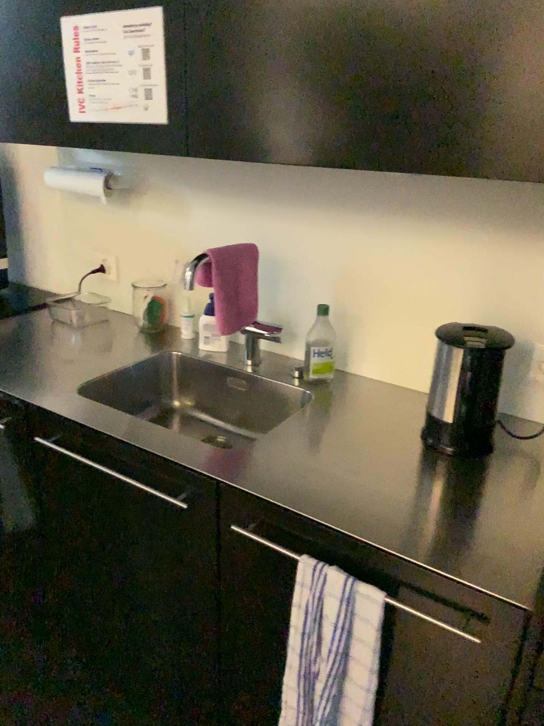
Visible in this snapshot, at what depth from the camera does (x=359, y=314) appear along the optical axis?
1.53 meters

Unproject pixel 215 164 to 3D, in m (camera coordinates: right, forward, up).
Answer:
(-0.15, 1.64, 0.52)

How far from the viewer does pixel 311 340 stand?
1517 millimetres

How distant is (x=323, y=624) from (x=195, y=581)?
1.11ft

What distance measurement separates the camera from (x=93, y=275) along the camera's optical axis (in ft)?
6.72

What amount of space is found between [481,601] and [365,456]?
38 centimetres

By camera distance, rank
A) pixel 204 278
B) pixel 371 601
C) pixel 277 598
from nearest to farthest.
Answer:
pixel 371 601 < pixel 277 598 < pixel 204 278

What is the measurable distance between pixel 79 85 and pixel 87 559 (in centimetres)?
110

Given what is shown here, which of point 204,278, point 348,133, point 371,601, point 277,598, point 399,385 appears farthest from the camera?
point 399,385

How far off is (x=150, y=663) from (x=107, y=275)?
1181mm

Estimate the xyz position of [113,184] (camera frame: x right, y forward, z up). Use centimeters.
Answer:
(-49, 187, 53)

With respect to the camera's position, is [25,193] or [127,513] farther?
[25,193]

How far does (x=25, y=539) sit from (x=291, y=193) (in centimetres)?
116

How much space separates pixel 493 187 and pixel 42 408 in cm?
109

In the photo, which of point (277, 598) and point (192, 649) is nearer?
point (277, 598)

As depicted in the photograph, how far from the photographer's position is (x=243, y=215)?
1.64 metres

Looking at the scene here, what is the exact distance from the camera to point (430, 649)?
958 millimetres

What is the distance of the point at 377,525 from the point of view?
990mm

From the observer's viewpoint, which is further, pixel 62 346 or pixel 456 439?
pixel 62 346

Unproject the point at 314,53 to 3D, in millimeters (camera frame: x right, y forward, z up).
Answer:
(75, 1034, 516)

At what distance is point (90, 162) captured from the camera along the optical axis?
188cm

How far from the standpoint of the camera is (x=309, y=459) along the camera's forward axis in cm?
119

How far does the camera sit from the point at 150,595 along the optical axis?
136cm
